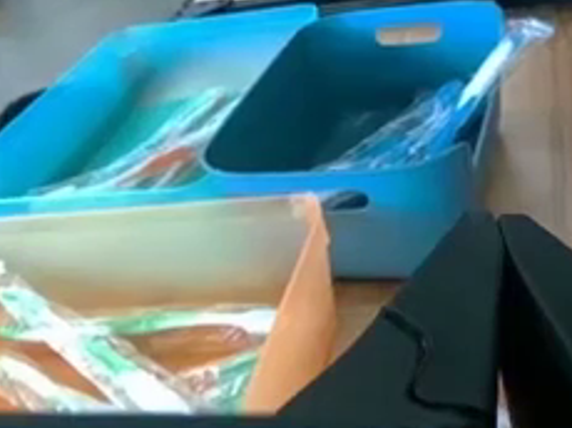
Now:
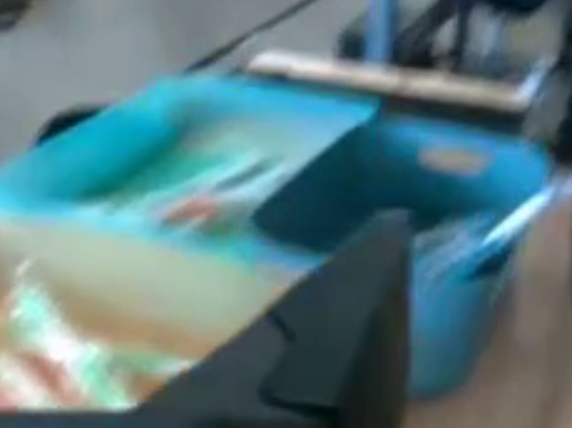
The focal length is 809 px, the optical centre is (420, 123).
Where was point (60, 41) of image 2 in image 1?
[26, 41]
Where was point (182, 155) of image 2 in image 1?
[144, 111]
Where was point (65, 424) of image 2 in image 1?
on the gripper
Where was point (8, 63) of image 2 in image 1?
out of view
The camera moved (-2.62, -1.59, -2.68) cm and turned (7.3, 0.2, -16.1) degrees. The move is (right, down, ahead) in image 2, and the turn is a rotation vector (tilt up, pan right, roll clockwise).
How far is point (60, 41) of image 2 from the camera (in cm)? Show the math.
Match in image 1: (26, 41)
Lens distortion: small
Without the rotation = (26, 41) rotated by (-7.3, -0.2, 16.1) degrees = (51, 38)
Parallax in x = 51 - 60 = -9 px, too small to triangulate
Estimated depth ≈ 377.0 cm
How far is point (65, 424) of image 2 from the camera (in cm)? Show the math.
Match in image 1: it moves with the camera, so can't triangulate
Estimated depth ≈ 3.7 cm
